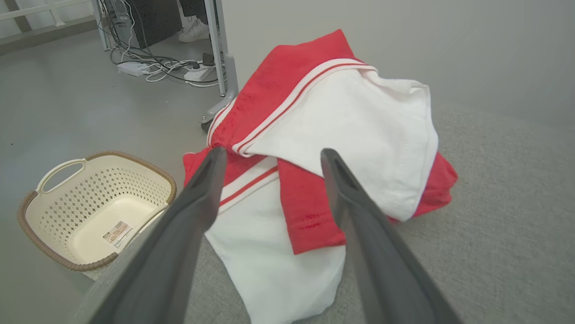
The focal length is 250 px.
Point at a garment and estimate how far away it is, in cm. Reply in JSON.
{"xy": [331, 130], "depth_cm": 17.5}
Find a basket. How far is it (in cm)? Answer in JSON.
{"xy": [94, 210], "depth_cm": 64.2}
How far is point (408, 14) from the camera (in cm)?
56.1
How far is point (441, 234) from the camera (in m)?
0.19
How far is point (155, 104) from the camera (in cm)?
113.2
